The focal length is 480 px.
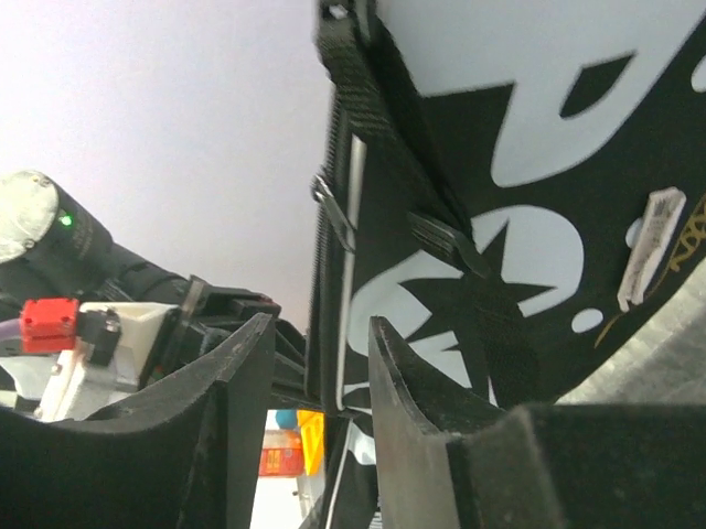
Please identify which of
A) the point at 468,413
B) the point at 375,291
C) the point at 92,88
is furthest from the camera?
the point at 92,88

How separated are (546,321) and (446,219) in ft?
0.345

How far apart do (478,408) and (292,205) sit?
27.28 inches

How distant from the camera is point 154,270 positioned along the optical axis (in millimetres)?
298

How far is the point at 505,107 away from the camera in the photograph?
0.464 ft

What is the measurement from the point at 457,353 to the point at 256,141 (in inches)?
21.07

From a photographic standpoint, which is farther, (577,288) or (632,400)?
(632,400)

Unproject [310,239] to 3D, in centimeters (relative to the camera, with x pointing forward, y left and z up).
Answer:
(79.1, 7.1, 4.1)

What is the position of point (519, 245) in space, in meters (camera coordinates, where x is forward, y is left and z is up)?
(0.188, -0.064, 0.008)

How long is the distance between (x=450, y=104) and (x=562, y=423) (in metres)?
0.116

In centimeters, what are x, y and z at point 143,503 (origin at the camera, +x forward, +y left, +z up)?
(5.5, 2.5, -2.8)

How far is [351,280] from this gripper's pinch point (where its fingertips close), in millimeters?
26

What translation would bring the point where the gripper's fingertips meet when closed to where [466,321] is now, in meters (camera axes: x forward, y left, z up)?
(0.060, -0.059, -0.007)

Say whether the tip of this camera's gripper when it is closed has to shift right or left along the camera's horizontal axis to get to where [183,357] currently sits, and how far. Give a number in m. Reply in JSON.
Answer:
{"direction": "left", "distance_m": 0.076}

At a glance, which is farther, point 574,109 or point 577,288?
point 577,288

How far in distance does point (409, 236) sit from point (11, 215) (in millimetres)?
202

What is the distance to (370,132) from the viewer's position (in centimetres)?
12.7

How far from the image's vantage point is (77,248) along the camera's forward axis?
0.251 meters

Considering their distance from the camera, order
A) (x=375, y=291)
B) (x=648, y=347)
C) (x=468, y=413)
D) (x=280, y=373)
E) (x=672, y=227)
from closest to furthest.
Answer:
(x=468, y=413), (x=375, y=291), (x=672, y=227), (x=280, y=373), (x=648, y=347)

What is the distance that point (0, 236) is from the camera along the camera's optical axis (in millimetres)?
228

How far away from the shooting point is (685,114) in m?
0.170

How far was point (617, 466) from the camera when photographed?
3.1cm

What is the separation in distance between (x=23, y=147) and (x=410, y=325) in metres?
0.648

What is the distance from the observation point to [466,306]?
0.203m

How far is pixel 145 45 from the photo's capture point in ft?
1.893

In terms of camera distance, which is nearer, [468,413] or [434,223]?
[468,413]

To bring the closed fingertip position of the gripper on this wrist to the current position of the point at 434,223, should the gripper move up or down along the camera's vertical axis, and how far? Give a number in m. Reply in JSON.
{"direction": "up", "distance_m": 0.031}
